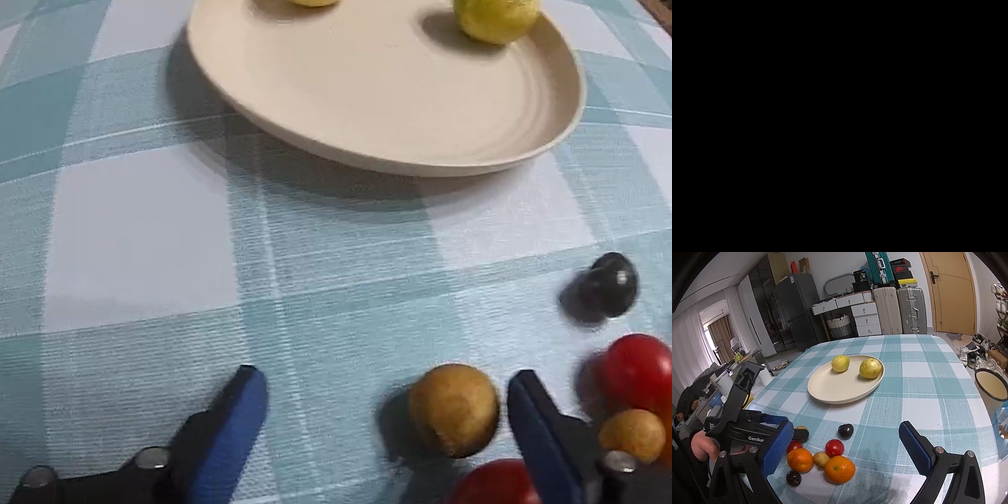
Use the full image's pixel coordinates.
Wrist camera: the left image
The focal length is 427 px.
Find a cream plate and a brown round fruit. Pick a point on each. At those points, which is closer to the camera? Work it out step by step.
Cream plate: pixel (399, 119), depth ≈ 20.1 cm
Brown round fruit: pixel (454, 411), depth ≈ 12.3 cm
Comparison: 12.3 < 20.1
Answer: brown round fruit
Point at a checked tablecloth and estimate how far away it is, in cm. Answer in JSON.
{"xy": [121, 244], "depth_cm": 14.9}
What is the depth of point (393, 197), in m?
0.185
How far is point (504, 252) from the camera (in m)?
0.185
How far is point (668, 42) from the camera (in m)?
0.365
